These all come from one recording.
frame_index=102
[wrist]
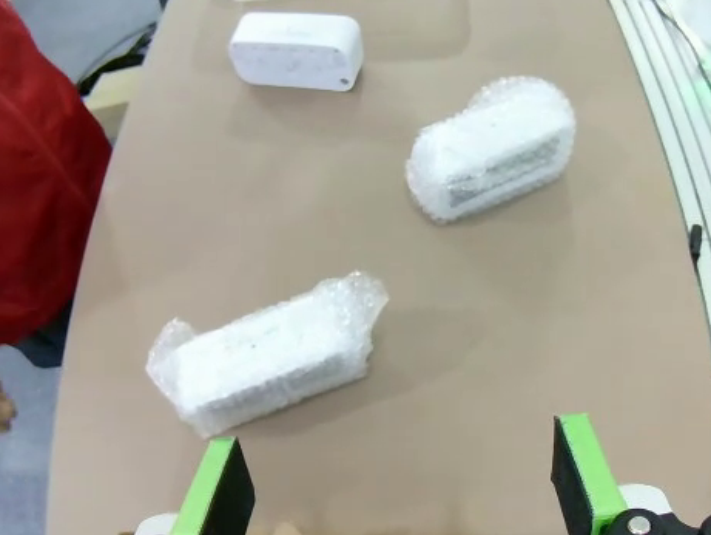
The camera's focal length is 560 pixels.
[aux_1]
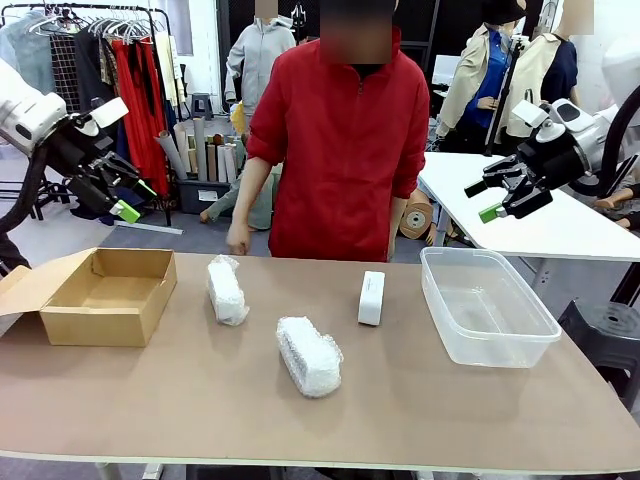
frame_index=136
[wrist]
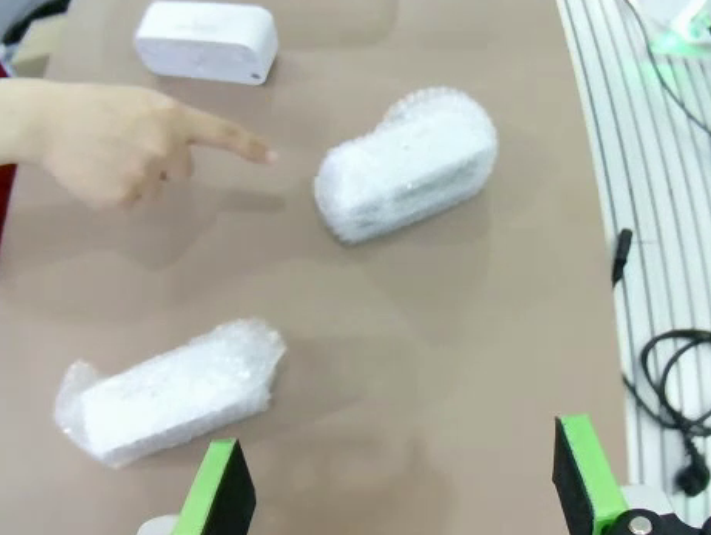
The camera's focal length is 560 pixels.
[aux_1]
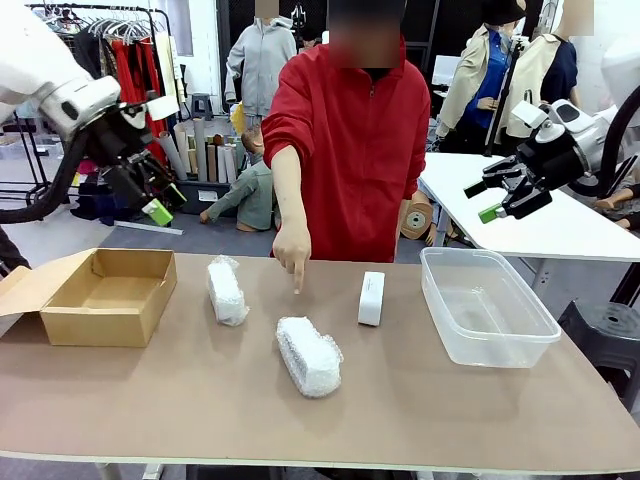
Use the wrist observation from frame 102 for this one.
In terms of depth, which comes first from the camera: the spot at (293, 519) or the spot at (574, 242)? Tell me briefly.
Going with the spot at (293, 519).

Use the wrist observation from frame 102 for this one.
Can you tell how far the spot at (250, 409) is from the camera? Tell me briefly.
41.2 centimeters.

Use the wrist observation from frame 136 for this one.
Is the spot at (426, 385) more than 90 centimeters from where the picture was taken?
no

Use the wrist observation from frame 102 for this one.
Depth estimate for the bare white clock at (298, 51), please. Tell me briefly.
It's about 54.5 centimeters away.

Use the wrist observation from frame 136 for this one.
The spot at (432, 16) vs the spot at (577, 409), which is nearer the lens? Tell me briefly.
Closer: the spot at (577, 409)

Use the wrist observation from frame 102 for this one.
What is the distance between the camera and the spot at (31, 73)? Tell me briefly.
58.0 centimeters.

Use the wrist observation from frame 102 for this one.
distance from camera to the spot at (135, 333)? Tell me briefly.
It's 49.6 centimeters away.

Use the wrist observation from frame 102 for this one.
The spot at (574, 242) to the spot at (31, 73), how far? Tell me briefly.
It comes to 64.1 centimeters.

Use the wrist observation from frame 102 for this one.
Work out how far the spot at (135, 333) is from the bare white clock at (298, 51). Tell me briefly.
About 32.0 centimeters.

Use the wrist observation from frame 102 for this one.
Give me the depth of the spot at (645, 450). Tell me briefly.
It's 39.3 centimeters away.

